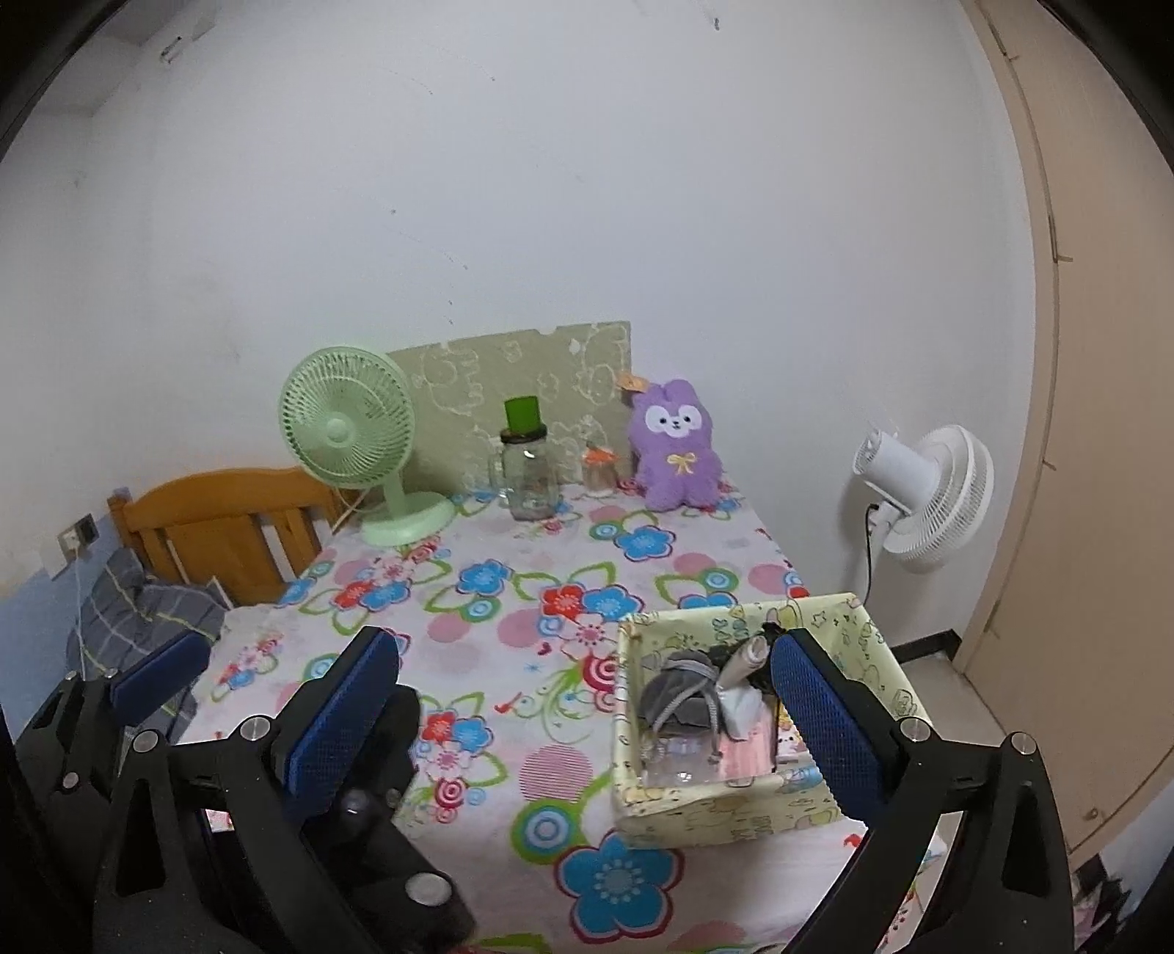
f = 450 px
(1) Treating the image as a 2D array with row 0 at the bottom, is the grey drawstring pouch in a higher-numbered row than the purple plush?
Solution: no
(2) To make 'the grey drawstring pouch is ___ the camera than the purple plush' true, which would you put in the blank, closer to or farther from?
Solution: closer to
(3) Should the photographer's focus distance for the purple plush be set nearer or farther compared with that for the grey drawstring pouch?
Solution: farther
